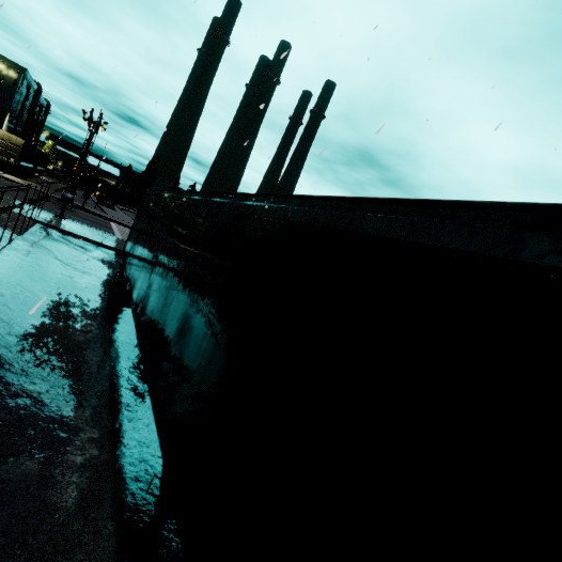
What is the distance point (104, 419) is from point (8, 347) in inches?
89.9

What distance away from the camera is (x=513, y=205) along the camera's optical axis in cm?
140

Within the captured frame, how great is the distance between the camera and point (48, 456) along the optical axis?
4220mm

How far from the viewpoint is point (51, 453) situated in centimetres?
429

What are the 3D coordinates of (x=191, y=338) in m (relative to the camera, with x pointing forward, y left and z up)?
(3.84, 1.05, -0.66)

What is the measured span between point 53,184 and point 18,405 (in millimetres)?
62849

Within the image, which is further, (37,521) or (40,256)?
(40,256)

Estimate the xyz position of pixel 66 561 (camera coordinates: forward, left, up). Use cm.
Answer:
(316, 210, -272)

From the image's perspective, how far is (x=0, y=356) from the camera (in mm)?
5584

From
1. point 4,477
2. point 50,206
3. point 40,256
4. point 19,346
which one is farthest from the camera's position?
point 50,206

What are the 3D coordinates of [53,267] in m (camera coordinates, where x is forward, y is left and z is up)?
(11.77, 8.11, 0.45)

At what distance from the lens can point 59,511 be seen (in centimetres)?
360

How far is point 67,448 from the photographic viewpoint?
4.49 m

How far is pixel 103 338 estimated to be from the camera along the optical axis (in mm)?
8307

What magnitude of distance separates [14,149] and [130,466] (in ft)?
149

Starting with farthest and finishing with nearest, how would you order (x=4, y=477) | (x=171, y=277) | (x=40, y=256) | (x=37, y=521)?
(x=40, y=256) > (x=171, y=277) > (x=4, y=477) > (x=37, y=521)

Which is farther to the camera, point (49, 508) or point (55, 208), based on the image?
point (55, 208)

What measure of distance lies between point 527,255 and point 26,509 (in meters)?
4.92

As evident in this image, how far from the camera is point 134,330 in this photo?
9.68m

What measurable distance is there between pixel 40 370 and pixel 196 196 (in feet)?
13.8

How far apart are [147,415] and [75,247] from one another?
44.0ft

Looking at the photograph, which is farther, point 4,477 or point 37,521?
point 4,477

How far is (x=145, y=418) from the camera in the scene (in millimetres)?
5914
